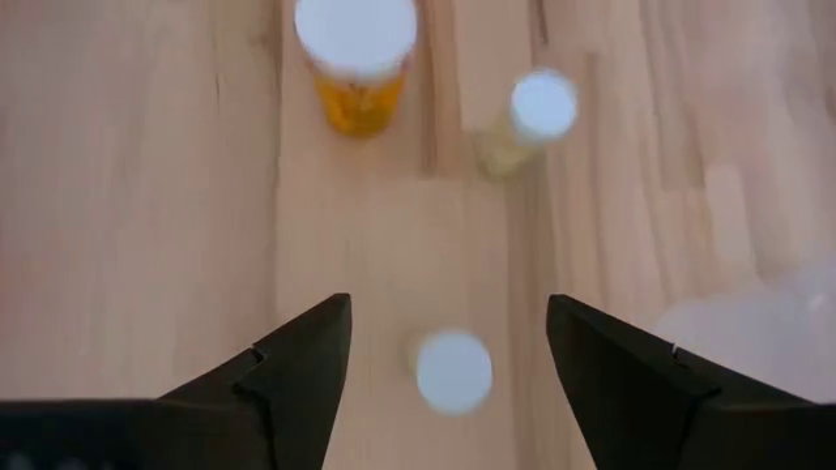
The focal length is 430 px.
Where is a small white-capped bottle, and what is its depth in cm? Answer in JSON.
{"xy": [455, 372], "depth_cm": 14.2}
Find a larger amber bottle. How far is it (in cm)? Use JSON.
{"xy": [353, 59], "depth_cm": 15.2}
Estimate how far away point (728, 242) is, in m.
0.231
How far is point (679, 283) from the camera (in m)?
0.223
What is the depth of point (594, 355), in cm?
8.4
